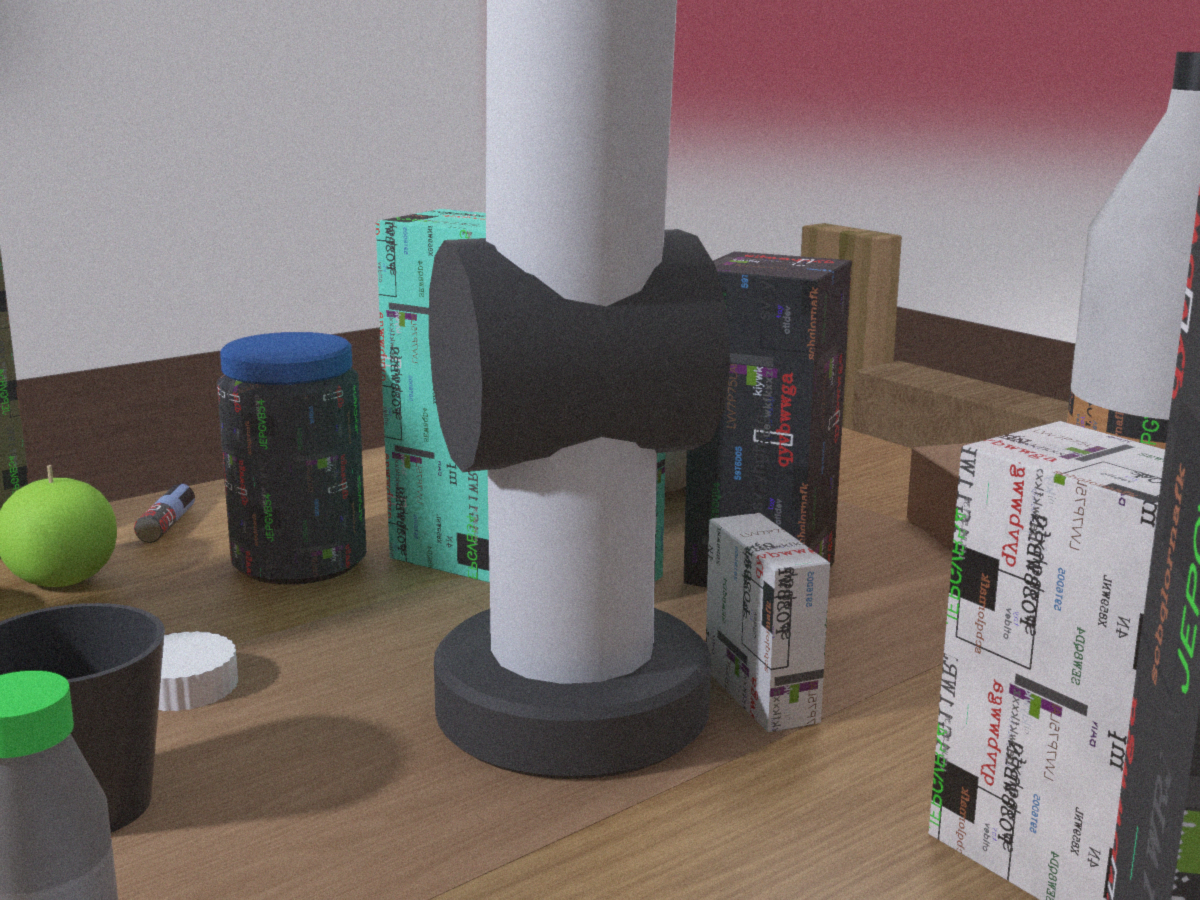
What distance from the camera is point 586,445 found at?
0.608 m

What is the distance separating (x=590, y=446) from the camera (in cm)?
60.9

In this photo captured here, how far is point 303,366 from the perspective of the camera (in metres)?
0.801

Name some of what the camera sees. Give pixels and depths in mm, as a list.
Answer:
- battery (164,513): 911 mm

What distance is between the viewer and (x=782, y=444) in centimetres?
79.2

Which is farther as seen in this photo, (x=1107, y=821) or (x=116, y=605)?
(x=116, y=605)

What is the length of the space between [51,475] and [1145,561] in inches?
24.04

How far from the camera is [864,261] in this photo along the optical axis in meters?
3.969

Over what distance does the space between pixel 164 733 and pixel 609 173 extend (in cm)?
33.7

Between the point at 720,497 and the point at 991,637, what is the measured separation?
29.0 centimetres

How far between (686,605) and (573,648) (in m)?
0.187

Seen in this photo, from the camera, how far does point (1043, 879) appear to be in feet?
1.776

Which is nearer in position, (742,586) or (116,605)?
(116,605)

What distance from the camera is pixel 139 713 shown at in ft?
1.892

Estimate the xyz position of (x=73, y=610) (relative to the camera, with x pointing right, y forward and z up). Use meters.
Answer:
(-0.230, 0.617, -0.070)

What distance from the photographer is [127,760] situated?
579 millimetres

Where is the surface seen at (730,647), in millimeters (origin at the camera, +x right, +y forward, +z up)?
(65, 700, -98)

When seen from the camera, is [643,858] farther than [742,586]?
No
